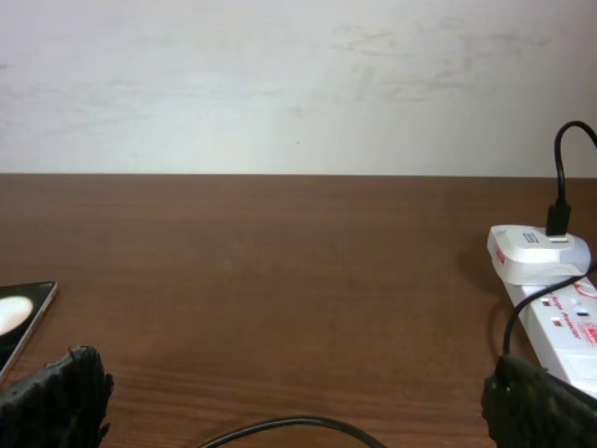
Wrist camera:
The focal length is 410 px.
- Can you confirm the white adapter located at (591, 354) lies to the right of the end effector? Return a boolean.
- True
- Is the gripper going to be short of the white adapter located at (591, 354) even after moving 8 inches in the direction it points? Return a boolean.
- False
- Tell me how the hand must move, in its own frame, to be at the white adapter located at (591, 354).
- Right 7.8 inches, down 4.9 inches, forward 5.6 inches
